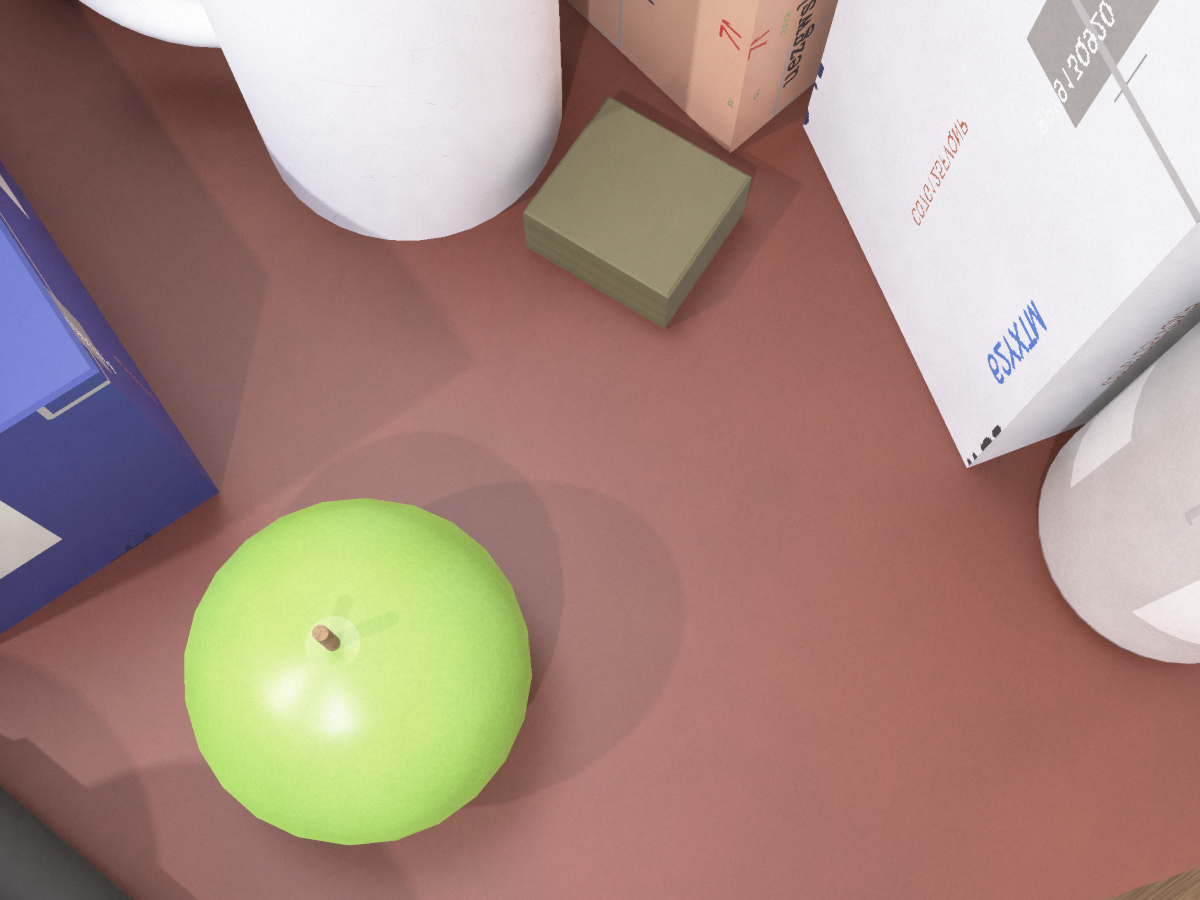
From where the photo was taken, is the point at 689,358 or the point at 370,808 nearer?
the point at 370,808

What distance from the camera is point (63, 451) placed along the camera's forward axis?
0.730 feet

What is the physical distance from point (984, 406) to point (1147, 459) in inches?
1.74

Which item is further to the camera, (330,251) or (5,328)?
(330,251)

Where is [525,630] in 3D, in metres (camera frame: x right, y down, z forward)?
(-0.013, 0.032, 0.236)

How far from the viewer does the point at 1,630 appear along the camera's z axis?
0.266 meters

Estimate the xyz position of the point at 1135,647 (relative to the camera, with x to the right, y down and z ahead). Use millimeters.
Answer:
(103, 38, 260)

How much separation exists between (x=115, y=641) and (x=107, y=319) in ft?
0.227

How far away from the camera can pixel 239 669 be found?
21.4cm

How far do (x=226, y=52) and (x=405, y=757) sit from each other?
13.3 centimetres

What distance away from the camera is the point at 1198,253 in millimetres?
187

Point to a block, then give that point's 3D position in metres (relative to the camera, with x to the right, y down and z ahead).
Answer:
(636, 211), at (0.007, -0.049, 0.277)

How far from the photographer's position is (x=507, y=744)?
0.231 meters

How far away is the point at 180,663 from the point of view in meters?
0.266

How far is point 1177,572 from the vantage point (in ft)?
0.730

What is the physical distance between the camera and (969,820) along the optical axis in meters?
0.258

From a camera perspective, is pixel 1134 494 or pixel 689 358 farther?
pixel 689 358
